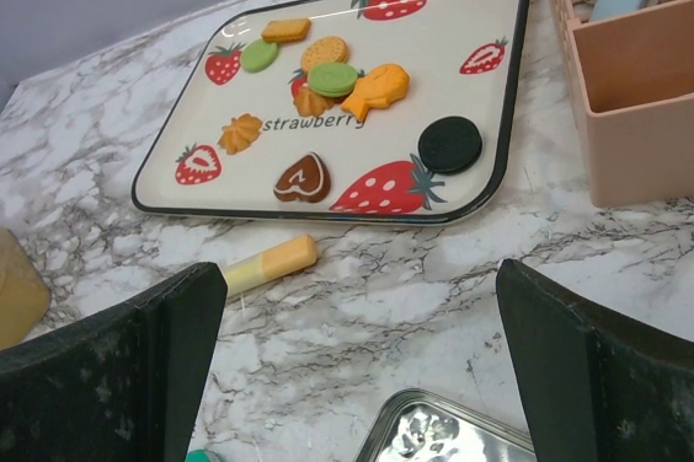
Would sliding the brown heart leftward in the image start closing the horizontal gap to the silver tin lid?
no
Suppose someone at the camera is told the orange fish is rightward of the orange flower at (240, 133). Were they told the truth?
yes
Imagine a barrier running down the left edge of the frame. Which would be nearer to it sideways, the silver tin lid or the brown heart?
the brown heart
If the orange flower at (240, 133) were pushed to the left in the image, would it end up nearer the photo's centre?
no
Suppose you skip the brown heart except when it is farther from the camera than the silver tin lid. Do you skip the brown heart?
no
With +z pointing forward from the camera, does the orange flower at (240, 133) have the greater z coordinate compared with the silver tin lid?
yes
